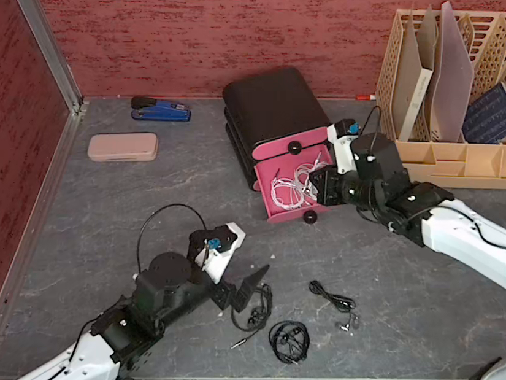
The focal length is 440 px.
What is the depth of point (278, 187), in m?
0.966
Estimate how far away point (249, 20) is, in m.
1.068
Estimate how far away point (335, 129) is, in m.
0.777
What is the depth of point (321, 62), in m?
1.170
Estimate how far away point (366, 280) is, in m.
0.916
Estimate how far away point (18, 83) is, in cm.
99.8
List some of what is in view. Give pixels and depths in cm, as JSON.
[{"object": "blue black stapler", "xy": [142, 108], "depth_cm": 118.1}, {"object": "pink pencil case", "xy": [102, 147], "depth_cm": 110.5}, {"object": "translucent grey folder", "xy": [452, 88], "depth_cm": 105.0}, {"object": "dark blue notebook", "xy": [492, 116], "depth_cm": 103.7}, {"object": "beige paper folder", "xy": [413, 81], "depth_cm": 90.0}, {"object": "beige file organizer", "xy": [452, 88], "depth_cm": 105.2}]
